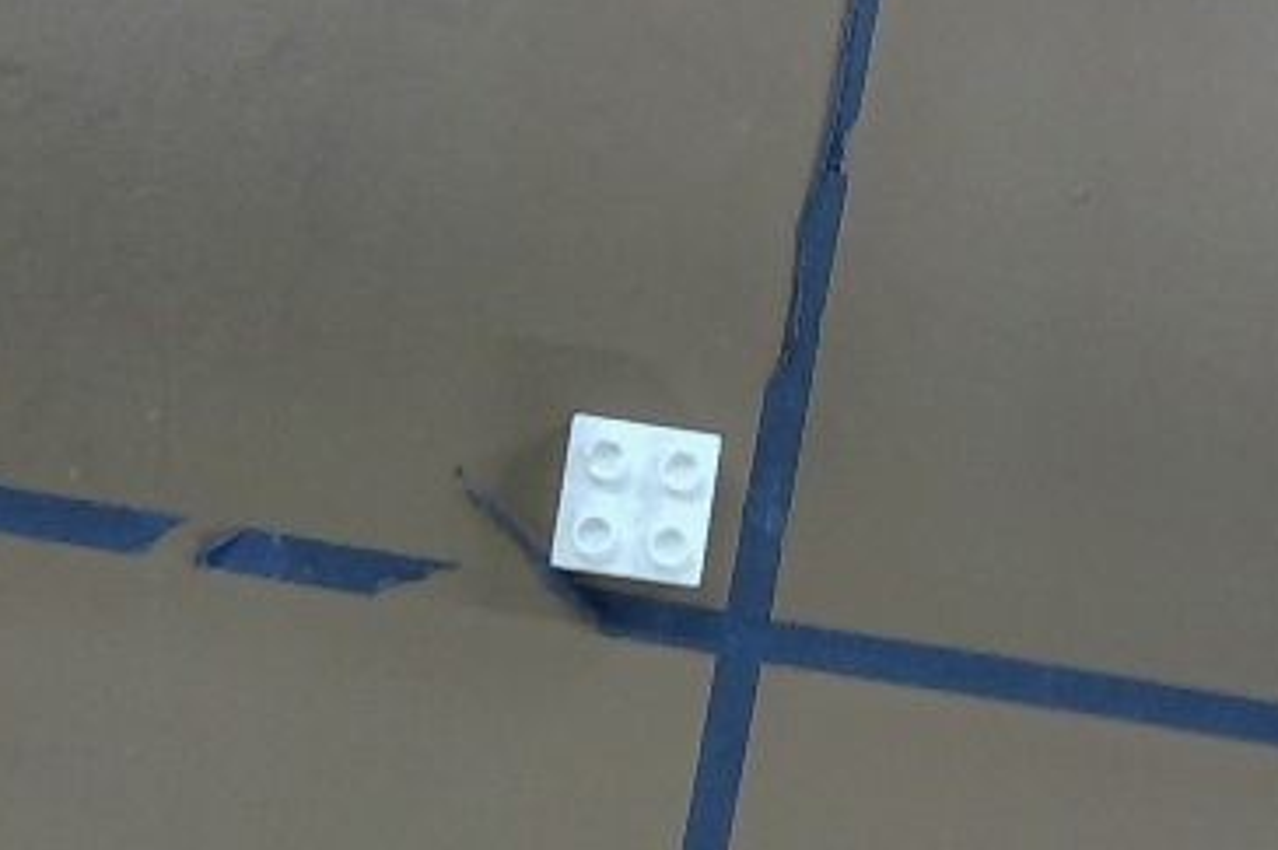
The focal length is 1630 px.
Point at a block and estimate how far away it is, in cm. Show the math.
Location: (635, 477)
Endpoints: (624, 574), (647, 426)
Apparent span = √((647 − 624)² + (574 − 426)²) = 150 px
Actual span ≈ 3.1 cm
Depth = focal length × actual span ÷ apparent span = 1630 × 3.1 ÷ 150 = 33.7 cm
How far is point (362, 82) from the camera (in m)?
0.36
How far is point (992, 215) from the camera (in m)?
0.37
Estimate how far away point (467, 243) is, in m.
0.36
